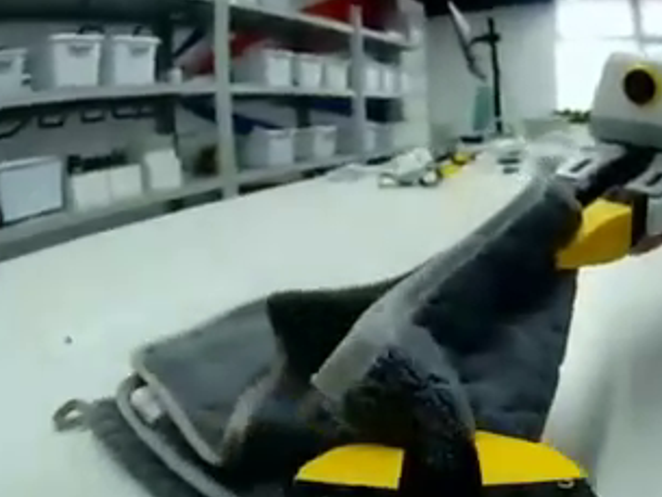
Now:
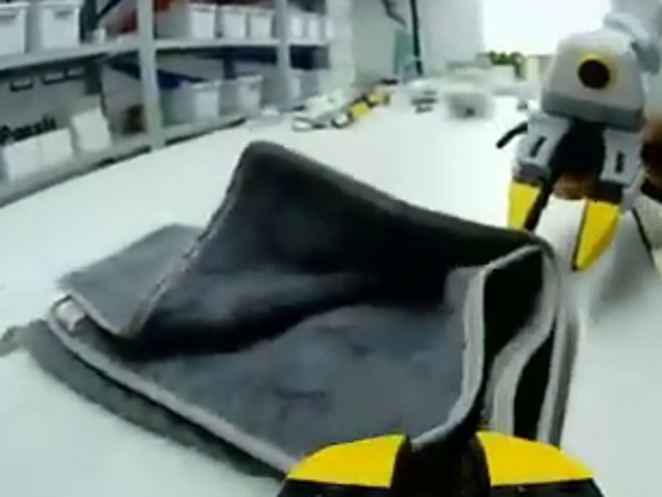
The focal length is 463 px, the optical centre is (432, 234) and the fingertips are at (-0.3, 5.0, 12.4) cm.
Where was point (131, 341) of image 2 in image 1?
[220, 452]
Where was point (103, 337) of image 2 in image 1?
[187, 442]
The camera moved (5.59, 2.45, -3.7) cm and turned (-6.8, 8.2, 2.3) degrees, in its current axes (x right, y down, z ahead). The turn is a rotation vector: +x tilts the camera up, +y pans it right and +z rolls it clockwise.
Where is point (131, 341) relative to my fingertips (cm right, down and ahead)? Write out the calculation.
In image 1: (220, 452)
Lens distortion: too large to triangulate
Depth by eye ≈ 20.8 cm
Right of the camera ≈ -16.3 cm
Down from the camera ≈ 5.8 cm
From the fingertips = (right, down, depth) - fingertips = (-16.3, 5.8, 20.8) - (-0.3, 5.0, 12.4) = (-16.0, 0.8, 8.4) cm
Is that point where the fingertips would close? no
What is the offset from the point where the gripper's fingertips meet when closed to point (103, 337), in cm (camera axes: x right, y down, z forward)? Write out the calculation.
In image 1: (187, 442)
Lens distortion: too large to triangulate
Depth by eye ≈ 21.9 cm
Right of the camera ≈ -19.5 cm
Down from the camera ≈ 6.1 cm
From the fingertips = (right, down, depth) - fingertips = (-19.5, 6.1, 21.9) - (-0.3, 5.0, 12.4) = (-19.2, 1.1, 9.5) cm
Is that point where the fingertips would close? no
